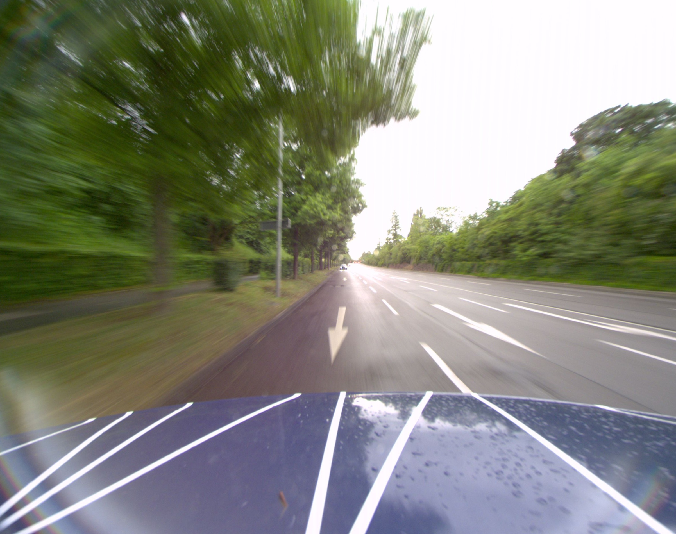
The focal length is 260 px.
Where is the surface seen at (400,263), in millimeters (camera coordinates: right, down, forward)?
(13853, -919, 55963)

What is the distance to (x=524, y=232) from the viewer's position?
1949 cm

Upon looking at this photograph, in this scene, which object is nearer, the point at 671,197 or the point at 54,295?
the point at 54,295

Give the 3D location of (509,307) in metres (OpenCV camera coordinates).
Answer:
(6.02, 1.41, 8.82)

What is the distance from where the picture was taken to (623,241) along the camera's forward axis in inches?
498

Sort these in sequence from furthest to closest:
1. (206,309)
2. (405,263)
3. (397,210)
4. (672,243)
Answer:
(397,210) → (405,263) → (672,243) → (206,309)

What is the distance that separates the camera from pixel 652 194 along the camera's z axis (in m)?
11.6

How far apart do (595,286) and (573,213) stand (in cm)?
584

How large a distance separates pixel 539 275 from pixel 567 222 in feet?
12.7

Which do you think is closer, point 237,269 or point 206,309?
point 206,309

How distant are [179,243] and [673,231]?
25.0 m

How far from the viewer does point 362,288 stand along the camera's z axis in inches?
680

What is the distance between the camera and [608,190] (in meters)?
15.6

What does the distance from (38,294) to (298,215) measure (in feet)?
36.3

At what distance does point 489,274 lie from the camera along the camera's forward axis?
897 inches

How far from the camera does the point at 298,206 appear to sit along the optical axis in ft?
50.5

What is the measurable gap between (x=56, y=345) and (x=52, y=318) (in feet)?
7.95

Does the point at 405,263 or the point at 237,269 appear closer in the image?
the point at 237,269

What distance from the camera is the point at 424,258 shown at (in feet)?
134

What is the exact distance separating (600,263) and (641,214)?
2767 millimetres

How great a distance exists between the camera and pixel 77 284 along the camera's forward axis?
7.28 metres

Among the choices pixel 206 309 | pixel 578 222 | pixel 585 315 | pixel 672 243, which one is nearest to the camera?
pixel 206 309

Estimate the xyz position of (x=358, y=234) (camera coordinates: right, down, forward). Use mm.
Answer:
(2934, -4514, 35862)
